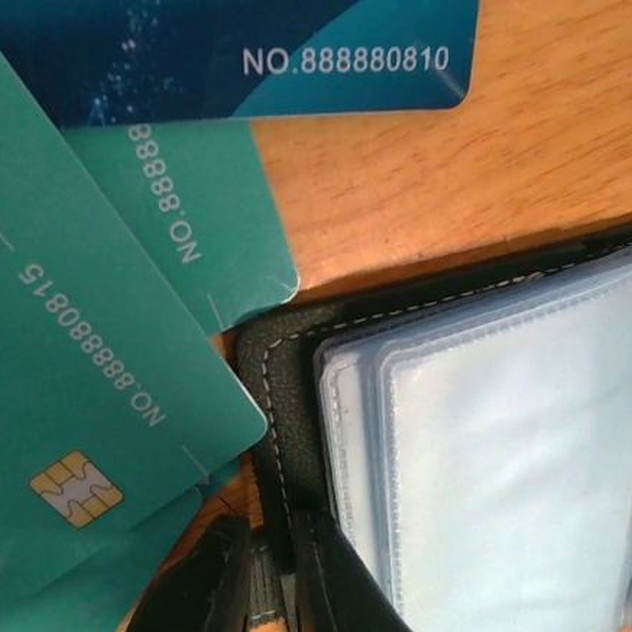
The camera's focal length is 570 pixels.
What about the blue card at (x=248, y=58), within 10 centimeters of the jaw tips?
Yes
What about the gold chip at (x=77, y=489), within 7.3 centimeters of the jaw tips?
Yes
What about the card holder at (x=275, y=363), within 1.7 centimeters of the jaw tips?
No
